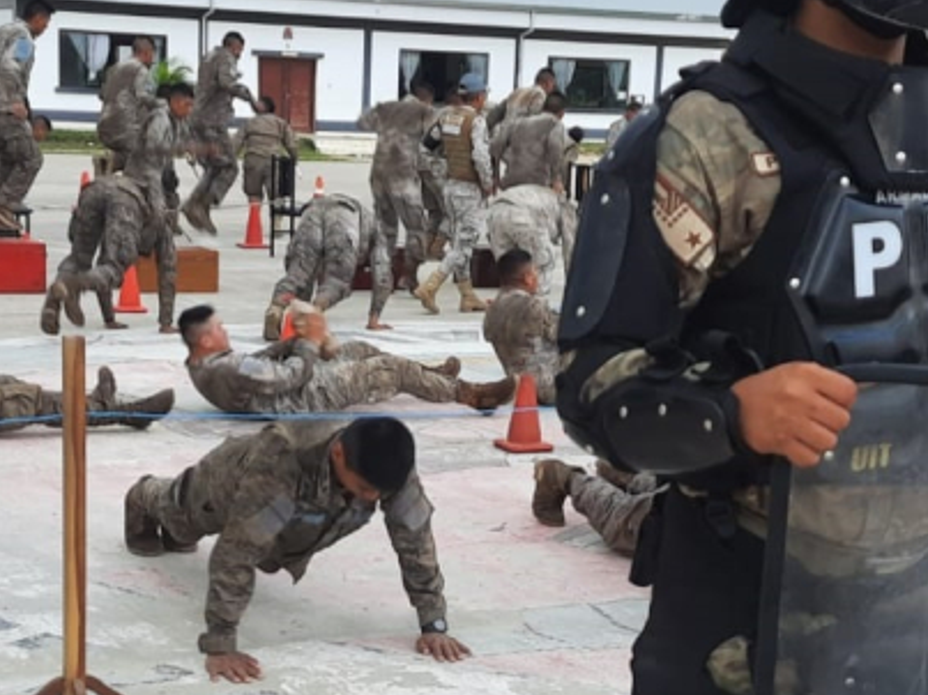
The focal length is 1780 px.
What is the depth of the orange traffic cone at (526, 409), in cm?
864.8
